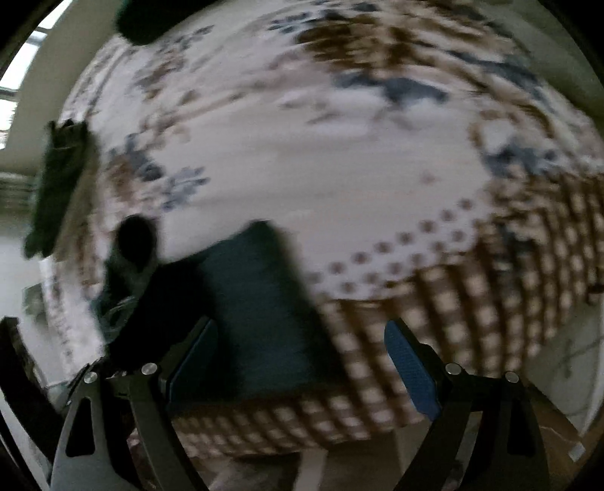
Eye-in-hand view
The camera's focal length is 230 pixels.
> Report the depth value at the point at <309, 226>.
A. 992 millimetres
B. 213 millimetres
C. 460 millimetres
B.
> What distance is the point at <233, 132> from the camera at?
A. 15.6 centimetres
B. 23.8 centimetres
B.
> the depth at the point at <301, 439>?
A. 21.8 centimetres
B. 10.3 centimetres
A.
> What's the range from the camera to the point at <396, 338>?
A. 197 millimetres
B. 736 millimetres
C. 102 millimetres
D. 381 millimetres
C.
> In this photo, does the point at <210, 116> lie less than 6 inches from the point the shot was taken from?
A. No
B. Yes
A.
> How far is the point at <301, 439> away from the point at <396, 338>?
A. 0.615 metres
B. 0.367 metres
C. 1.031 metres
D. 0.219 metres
D.
